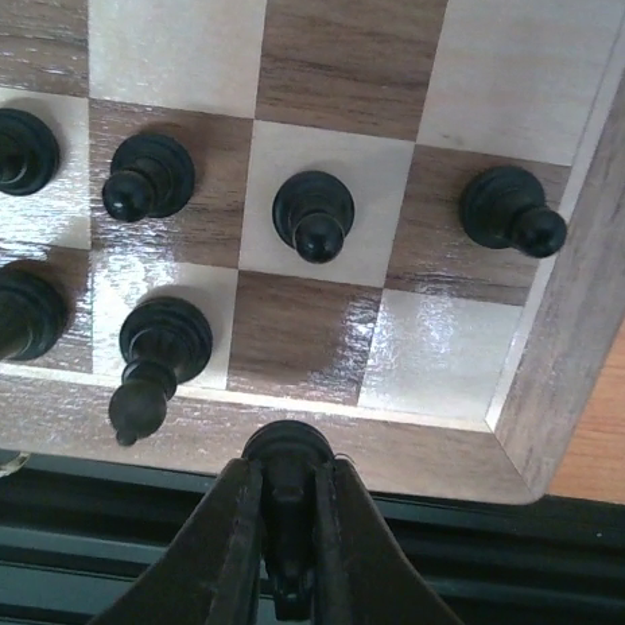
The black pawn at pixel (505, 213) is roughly 0.6 in across.
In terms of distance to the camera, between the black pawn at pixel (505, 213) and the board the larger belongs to the board.
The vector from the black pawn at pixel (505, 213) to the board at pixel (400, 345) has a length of 1.5 in.
